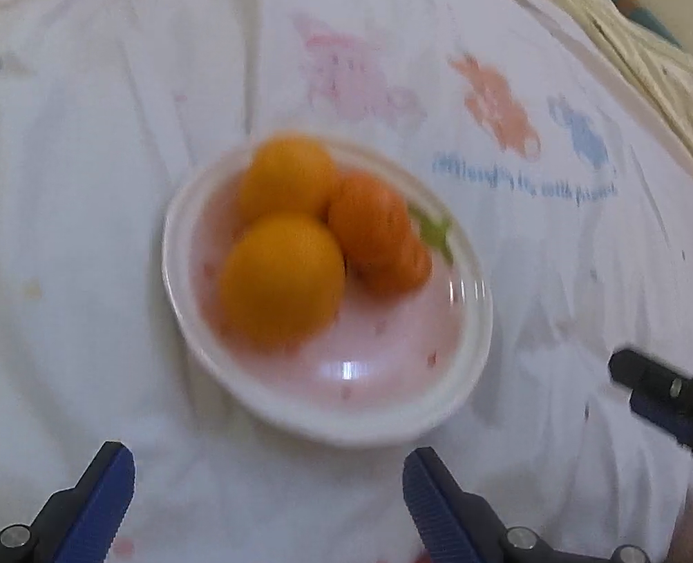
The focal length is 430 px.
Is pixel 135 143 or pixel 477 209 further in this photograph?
pixel 477 209

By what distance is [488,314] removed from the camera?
25.7cm

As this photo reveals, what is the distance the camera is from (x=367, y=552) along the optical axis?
0.592 ft

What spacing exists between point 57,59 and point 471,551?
0.333m

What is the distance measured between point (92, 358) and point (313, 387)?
0.111m

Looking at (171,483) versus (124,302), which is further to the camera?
(124,302)

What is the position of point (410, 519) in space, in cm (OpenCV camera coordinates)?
(3.8, 12.3, 19.9)

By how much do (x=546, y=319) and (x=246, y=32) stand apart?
1.083 ft

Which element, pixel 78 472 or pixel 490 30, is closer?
pixel 78 472

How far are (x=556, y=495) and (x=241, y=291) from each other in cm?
23.2

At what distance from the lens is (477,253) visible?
278 mm

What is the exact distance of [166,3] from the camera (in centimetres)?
29.2

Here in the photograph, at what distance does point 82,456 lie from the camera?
0.147 metres

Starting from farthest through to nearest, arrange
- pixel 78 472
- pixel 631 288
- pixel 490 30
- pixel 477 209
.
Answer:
pixel 490 30 → pixel 631 288 → pixel 477 209 → pixel 78 472

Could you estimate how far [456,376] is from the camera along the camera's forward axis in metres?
0.233

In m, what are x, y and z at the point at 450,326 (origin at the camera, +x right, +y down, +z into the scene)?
(0.065, 0.026, 0.260)

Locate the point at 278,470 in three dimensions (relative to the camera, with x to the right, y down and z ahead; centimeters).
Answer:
(-3.1, 9.0, 18.9)

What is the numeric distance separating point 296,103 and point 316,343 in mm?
181

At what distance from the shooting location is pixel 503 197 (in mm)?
342

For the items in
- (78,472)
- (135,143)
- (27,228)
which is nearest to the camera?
(78,472)

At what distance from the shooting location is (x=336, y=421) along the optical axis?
193 mm

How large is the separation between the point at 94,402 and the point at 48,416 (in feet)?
0.075

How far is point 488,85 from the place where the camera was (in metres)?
0.423
